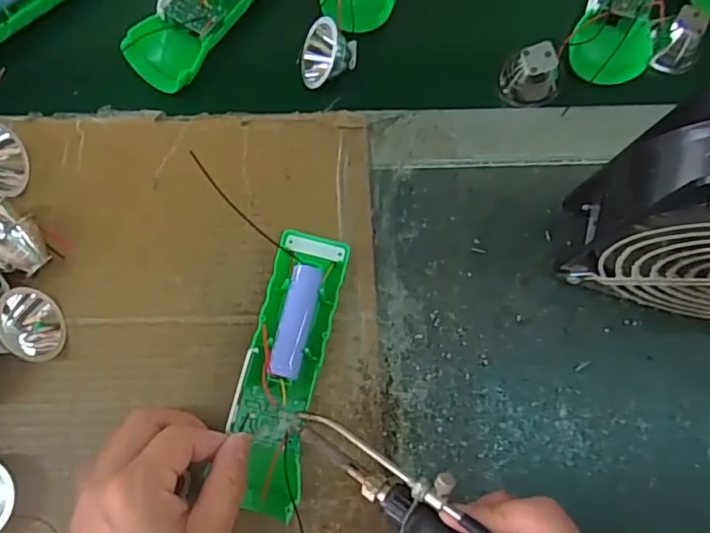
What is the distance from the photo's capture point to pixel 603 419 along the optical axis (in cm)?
35.6

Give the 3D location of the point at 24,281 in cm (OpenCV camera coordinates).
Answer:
(-19.7, 0.9, 31.8)

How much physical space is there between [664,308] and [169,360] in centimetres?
30.2

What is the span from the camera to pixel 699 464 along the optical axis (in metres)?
0.35

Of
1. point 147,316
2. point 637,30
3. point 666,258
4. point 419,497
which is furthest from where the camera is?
point 637,30

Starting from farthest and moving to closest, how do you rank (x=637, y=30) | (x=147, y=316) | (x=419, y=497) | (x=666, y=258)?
1. (x=637, y=30)
2. (x=147, y=316)
3. (x=666, y=258)
4. (x=419, y=497)

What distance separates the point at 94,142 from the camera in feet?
1.16

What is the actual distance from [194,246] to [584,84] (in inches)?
10.69

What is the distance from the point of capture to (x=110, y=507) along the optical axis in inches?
8.95

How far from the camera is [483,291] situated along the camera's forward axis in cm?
36.8

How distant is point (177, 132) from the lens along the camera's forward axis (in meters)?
0.36

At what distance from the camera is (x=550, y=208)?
0.38m

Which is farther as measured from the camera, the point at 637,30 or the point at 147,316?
the point at 637,30

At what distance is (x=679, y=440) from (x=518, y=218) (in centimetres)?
16.2

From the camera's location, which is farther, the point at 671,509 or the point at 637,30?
the point at 637,30

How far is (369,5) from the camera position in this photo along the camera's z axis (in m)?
0.40

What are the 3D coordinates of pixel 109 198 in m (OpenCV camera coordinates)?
(-0.157, -0.044, 0.350)

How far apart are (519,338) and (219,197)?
20.8 centimetres

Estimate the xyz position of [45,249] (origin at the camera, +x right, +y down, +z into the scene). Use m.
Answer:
(-0.186, -0.010, 0.323)

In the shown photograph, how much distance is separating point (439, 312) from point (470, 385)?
0.05m

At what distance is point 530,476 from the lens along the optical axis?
0.34 m

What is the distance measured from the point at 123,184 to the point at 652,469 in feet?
1.20
